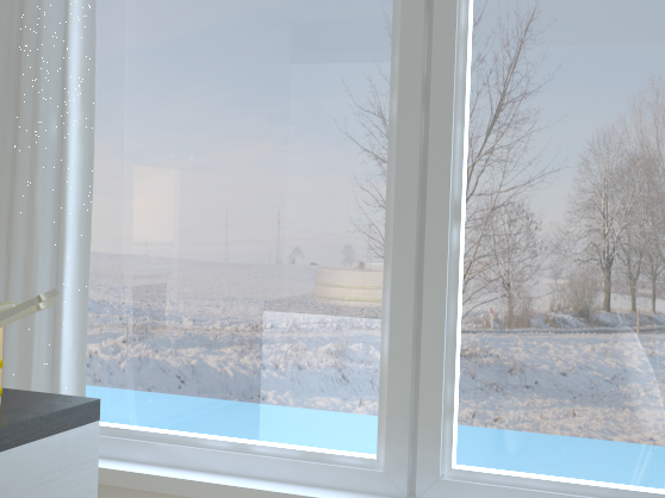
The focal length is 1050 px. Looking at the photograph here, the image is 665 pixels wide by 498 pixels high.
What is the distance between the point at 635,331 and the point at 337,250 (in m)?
0.82

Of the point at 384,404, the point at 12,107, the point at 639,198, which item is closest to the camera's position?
the point at 639,198

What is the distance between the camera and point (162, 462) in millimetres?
3117

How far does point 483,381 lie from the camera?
284 centimetres

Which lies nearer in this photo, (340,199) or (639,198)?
(639,198)

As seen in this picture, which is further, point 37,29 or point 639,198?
point 37,29

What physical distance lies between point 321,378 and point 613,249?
87 centimetres

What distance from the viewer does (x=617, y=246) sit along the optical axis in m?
2.72

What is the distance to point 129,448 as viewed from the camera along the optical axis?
315 cm

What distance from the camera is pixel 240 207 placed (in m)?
3.06

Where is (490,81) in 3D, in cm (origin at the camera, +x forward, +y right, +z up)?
(282, 42, 45)

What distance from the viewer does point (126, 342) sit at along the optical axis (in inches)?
125

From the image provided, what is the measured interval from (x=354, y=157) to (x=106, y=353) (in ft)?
3.23

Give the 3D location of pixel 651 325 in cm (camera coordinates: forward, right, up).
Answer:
(270, 80, -19)

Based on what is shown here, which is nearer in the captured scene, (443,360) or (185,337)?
(443,360)

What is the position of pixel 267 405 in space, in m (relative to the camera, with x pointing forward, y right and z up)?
(3.04, -0.19, -0.45)

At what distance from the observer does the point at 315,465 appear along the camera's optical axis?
296cm

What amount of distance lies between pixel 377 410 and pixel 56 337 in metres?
0.95

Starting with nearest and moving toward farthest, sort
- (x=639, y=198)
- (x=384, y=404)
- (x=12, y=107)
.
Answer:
(x=639, y=198)
(x=384, y=404)
(x=12, y=107)

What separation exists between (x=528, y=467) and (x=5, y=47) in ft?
6.31

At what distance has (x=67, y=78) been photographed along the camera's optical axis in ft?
9.98

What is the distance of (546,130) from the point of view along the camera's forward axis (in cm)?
278

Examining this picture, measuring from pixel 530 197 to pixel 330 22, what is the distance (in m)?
0.75
